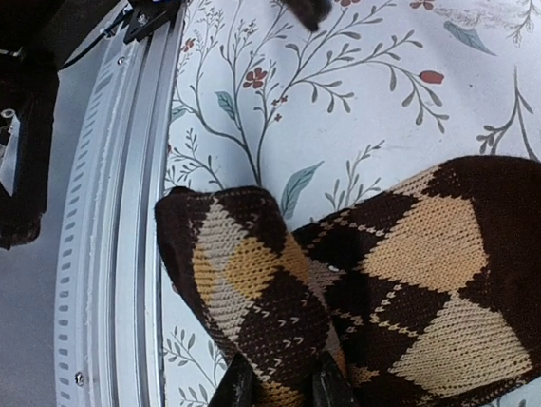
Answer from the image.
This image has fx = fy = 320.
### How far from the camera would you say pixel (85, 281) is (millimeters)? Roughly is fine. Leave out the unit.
195

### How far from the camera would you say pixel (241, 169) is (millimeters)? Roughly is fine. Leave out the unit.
157

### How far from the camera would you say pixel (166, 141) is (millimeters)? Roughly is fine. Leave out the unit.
196

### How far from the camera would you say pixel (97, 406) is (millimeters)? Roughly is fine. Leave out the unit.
158

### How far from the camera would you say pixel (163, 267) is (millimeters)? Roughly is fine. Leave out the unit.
163

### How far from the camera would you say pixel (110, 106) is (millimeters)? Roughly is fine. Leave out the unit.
254

